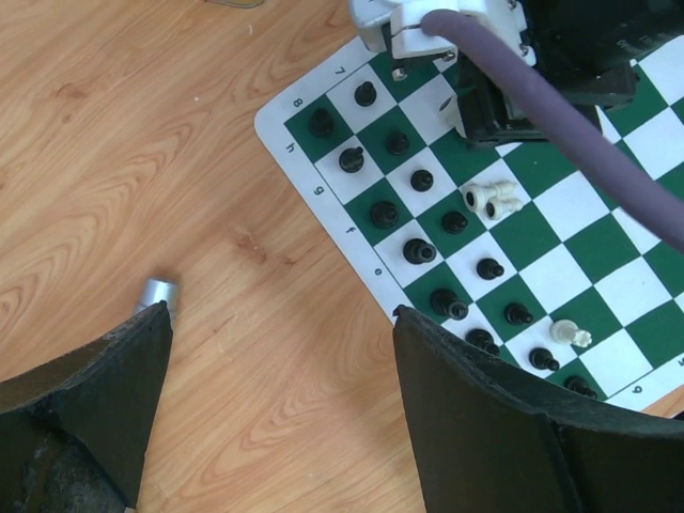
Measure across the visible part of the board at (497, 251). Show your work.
True size ≈ 34.6 cm
Opposite edges: (290, 86), (670, 390)
Size in the image = √((670 - 290)² + (390 - 86)²) = 487 px
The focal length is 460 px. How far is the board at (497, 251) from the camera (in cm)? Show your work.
Depth = focal length · true size / size in the image = 460 · 34.6 / 487 = 32.7 cm
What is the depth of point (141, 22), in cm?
34.4
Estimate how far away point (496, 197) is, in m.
0.319
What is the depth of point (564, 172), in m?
0.322
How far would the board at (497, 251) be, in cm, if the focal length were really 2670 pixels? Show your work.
Depth = focal length · true size / size in the image = 2670 · 34.6 / 487 = 189.7 cm
